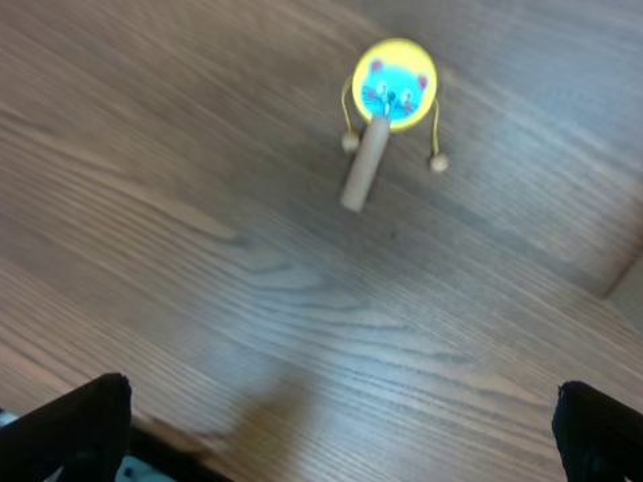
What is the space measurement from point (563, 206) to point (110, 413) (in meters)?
0.264

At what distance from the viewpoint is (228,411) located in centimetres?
35.5

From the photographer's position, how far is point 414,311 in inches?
11.79

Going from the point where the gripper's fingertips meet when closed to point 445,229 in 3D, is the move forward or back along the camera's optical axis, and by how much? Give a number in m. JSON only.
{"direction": "forward", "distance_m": 0.185}

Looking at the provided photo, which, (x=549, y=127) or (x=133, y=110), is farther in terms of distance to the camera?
(x=133, y=110)

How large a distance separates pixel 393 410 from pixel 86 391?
0.911 ft

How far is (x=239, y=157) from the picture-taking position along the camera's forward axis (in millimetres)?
297

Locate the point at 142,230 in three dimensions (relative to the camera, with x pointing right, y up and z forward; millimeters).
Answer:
(-131, 7, 327)

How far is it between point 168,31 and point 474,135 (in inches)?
8.12

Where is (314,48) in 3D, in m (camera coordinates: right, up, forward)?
(-0.004, 0.118, 0.268)

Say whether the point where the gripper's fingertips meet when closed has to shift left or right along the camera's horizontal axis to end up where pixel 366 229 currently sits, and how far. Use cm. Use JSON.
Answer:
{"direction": "right", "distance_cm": 2.6}

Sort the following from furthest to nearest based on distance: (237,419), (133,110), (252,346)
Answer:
1. (237,419)
2. (252,346)
3. (133,110)

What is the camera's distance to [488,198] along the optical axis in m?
0.269

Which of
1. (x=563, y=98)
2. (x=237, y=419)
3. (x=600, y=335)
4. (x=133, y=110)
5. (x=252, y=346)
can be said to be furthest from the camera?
(x=237, y=419)

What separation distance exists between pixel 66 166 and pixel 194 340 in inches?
6.28

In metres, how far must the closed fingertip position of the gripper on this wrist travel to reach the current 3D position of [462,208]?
0.206

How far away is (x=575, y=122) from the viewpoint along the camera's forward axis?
0.248 metres

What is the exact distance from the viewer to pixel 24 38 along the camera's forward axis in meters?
0.307

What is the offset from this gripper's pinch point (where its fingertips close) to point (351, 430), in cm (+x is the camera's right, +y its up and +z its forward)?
(1.9, -11.3, 24.0)

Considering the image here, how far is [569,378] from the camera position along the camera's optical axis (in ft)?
0.946

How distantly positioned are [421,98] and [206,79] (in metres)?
0.139

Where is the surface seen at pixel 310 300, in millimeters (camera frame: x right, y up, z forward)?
(-8, -43, 314)

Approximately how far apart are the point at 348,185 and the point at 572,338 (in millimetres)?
181

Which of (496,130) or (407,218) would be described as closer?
(496,130)

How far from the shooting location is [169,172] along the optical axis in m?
0.310

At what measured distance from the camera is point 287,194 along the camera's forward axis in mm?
297

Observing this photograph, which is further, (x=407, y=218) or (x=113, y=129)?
(x=113, y=129)
